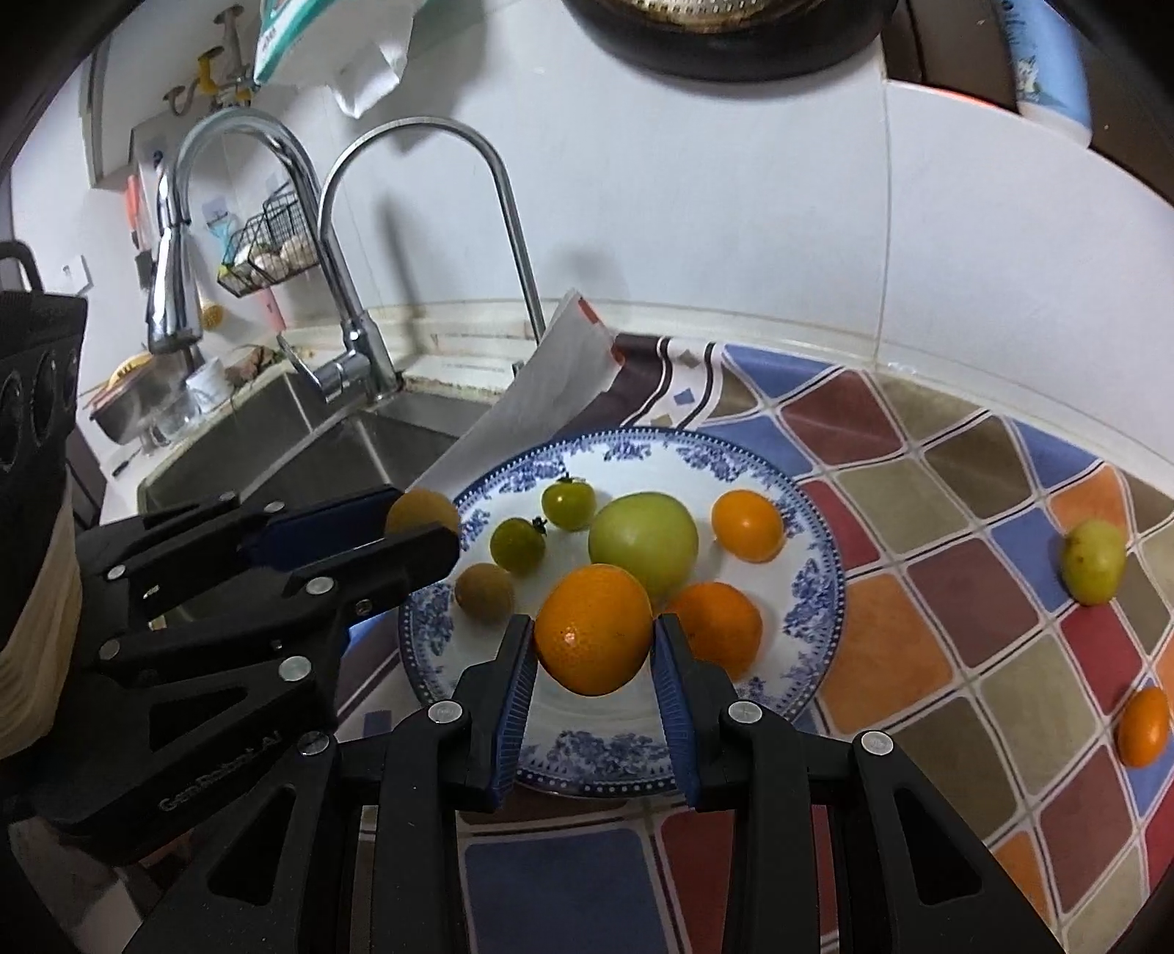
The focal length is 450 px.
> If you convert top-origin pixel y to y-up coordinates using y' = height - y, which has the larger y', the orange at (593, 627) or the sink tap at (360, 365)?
the sink tap
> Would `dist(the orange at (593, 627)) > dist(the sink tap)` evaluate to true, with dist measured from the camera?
no
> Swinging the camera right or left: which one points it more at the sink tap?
left
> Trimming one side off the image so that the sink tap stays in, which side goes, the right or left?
right
